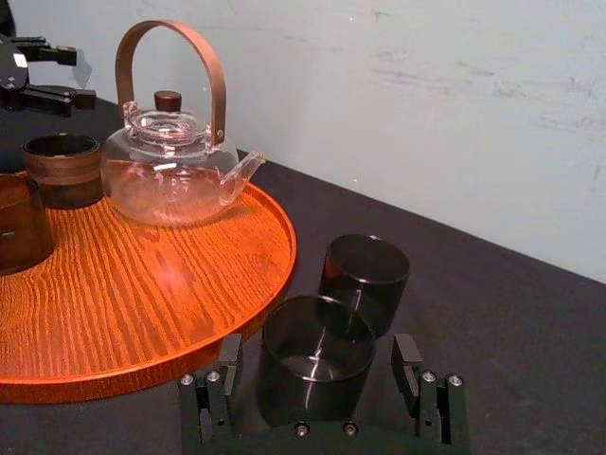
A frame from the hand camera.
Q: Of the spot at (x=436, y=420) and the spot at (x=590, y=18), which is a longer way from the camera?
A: the spot at (x=590, y=18)
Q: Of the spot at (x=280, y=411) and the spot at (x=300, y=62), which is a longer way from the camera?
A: the spot at (x=300, y=62)
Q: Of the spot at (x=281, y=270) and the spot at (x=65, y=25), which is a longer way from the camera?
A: the spot at (x=65, y=25)
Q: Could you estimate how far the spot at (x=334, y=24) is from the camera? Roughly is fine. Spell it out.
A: forty-eight centimetres
